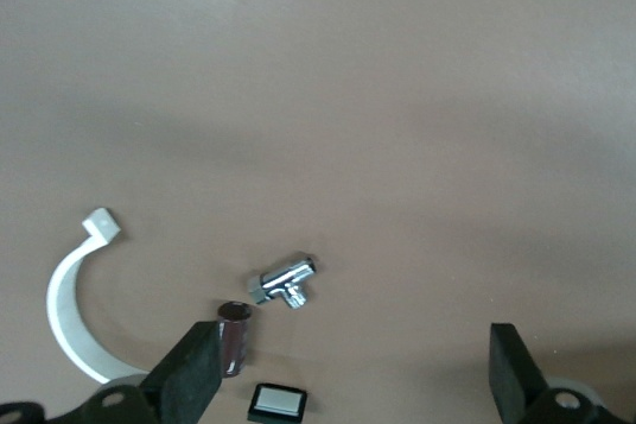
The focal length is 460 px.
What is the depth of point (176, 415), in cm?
12.1
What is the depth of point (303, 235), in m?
0.404
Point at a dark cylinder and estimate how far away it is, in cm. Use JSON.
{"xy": [233, 334], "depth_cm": 40.3}
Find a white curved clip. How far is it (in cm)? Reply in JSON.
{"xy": [74, 310], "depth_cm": 41.9}
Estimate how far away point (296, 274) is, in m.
0.395
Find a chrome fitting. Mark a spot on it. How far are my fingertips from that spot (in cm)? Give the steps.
Where the fingertips would meet: at (354, 348), depth ≈ 16.4 cm
Chrome fitting: at (285, 280), depth ≈ 39.5 cm
Ahead = object depth − fingertip depth = 39.5 − 16.4 = 23.1 cm
Right of the fingertips ≈ -7.4 cm
Down from the fingertips ≈ 2.9 cm
Distance = √(ahead² + right² + down²) = √(23.1² + (-7.4)² + 2.9²) = 24.4 cm
